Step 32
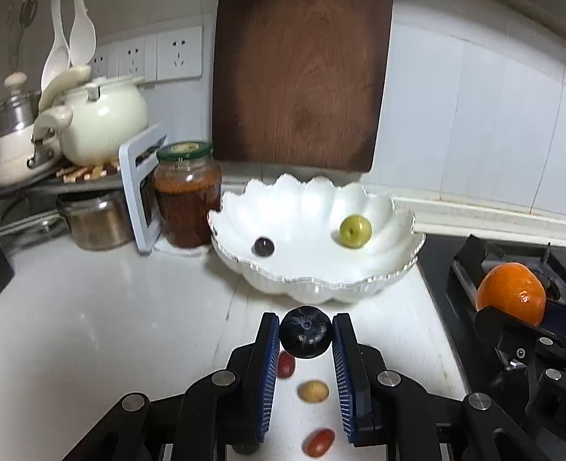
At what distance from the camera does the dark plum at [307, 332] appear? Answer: 11.4 centimeters
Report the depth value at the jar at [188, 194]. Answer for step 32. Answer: 39.0 centimeters
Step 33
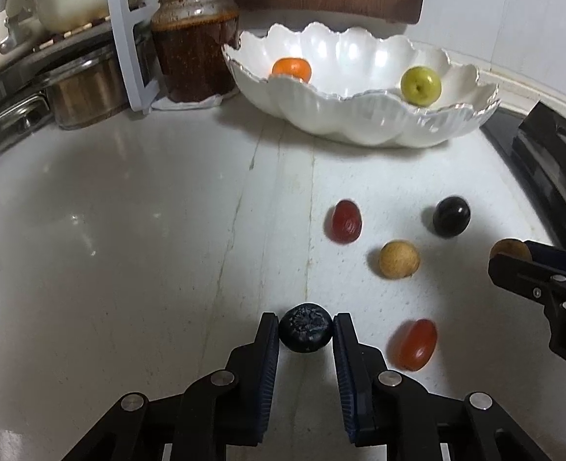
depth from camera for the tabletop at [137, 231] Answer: 19.4 centimeters
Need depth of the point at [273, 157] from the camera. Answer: 24.5 centimeters
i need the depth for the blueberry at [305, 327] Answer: 11.3 centimeters
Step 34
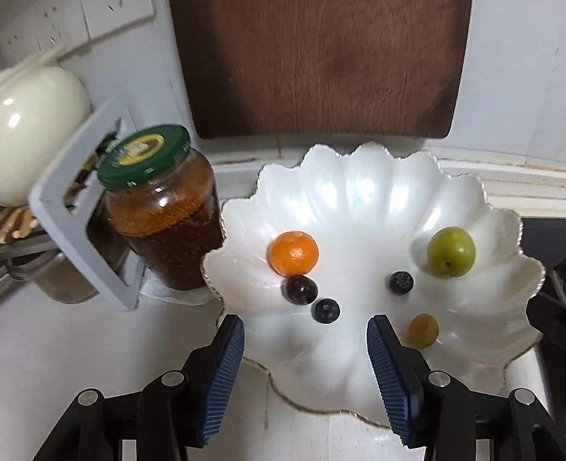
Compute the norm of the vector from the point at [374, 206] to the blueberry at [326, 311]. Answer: 14.3 centimeters
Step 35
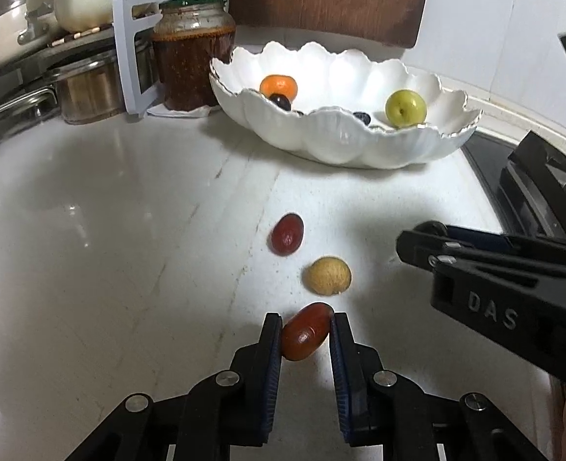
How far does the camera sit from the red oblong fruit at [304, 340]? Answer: 11.2 centimeters
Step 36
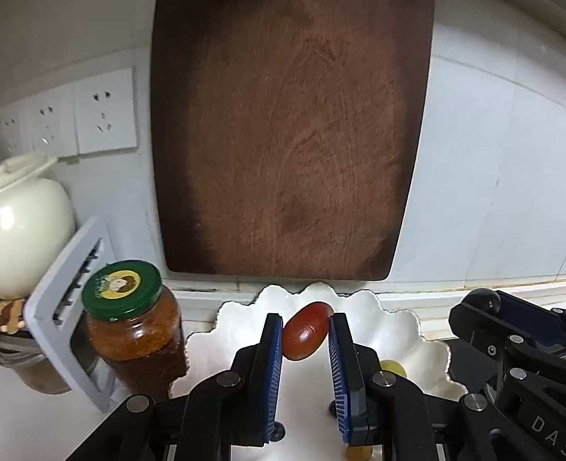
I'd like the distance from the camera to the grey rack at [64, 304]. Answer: 23.3 centimeters
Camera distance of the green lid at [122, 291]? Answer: 24.0 centimeters
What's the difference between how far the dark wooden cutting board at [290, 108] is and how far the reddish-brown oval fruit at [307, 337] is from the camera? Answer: 14.9 centimeters
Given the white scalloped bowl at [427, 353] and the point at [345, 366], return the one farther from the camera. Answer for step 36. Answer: the white scalloped bowl at [427, 353]
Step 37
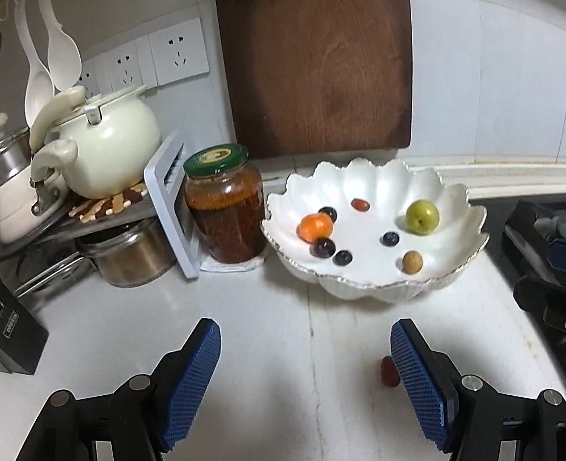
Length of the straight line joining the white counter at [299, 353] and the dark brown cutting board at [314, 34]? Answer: 39.8 centimeters
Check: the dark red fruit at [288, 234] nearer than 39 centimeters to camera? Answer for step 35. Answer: yep
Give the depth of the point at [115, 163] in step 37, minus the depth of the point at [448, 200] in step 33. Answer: 15.2 centimeters
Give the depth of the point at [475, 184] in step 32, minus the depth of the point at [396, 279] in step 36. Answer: 11.0 centimeters
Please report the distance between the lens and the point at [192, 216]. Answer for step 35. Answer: 21.2 centimeters
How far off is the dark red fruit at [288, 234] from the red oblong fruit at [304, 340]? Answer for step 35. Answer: 8.2 centimeters
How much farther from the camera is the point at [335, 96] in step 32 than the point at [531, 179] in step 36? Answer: 11.4 centimeters
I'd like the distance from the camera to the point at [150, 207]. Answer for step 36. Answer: 34.1 centimeters
